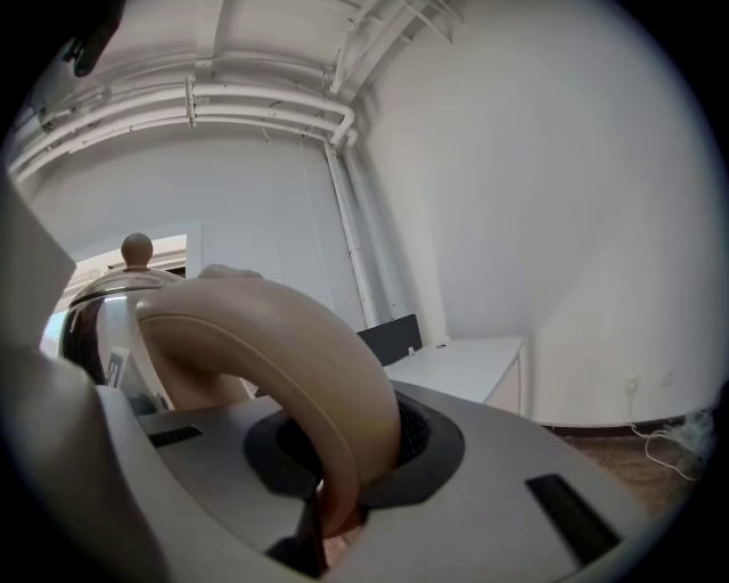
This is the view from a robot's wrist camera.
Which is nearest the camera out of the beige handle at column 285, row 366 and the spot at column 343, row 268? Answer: beige handle at column 285, row 366
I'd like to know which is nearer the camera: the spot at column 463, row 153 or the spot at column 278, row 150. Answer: spot at column 463, row 153
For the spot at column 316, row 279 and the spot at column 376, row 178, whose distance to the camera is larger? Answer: spot at column 376, row 178
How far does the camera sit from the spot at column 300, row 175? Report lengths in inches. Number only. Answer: 46.5
